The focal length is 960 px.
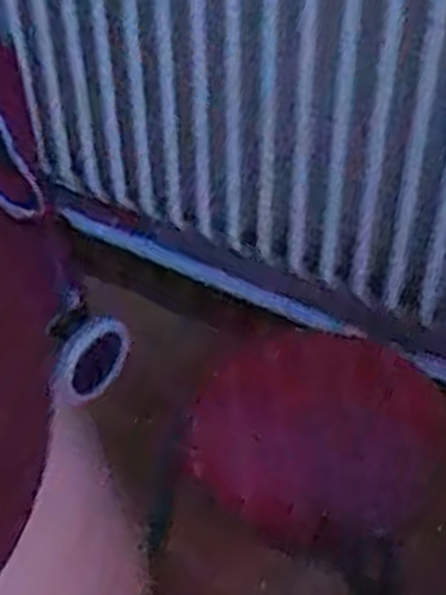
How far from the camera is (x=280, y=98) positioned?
47.53 inches

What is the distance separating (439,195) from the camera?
115.8 cm

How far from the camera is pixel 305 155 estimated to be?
125.0 centimetres

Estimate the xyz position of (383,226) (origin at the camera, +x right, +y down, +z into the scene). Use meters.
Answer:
(0.212, -0.094, 1.251)

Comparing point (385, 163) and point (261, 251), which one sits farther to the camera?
point (261, 251)

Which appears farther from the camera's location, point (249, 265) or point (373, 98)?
point (249, 265)

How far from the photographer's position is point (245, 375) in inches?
52.67

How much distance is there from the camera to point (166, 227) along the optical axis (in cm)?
146.8

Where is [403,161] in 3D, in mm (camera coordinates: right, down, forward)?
(223, -168, 1169)

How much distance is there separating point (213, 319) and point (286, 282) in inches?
5.47

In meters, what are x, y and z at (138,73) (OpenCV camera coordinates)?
(-0.112, -0.297, 1.279)

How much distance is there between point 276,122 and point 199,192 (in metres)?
0.20

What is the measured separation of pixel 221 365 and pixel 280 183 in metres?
0.28

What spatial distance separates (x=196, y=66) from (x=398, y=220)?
1.075 feet

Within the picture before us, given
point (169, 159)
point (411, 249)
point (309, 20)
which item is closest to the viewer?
point (309, 20)

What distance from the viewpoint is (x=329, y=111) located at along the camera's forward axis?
3.919 feet

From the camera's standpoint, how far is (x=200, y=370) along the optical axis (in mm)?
1409

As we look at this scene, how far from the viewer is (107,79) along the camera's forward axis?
1.29 metres

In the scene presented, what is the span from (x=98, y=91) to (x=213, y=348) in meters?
0.40

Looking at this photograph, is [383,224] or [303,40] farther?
[383,224]

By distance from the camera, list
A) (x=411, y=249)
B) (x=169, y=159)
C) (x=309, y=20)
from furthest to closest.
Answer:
1. (x=169, y=159)
2. (x=411, y=249)
3. (x=309, y=20)

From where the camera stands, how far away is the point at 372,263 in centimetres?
129.5

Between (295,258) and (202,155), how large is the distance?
19.6 centimetres
